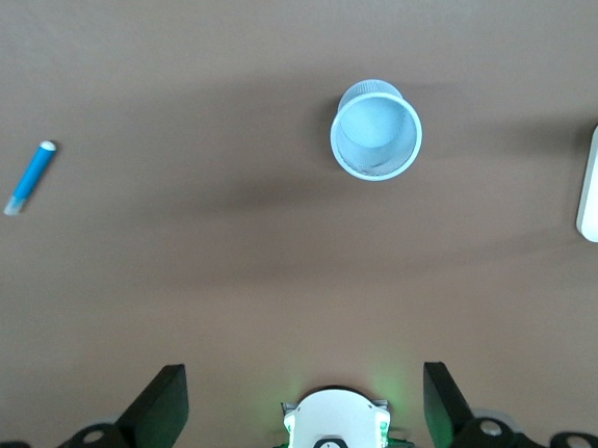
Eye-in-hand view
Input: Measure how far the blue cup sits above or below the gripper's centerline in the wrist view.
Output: Up by 133 mm.
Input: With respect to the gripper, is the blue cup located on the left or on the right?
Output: Right.
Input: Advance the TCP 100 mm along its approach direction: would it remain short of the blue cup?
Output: Yes.
